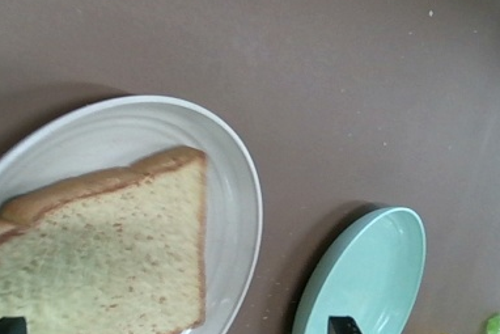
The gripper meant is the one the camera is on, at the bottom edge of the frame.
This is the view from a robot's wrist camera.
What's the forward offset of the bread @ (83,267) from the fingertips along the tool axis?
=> roughly 0.085 m
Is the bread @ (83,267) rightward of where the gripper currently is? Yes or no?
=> no
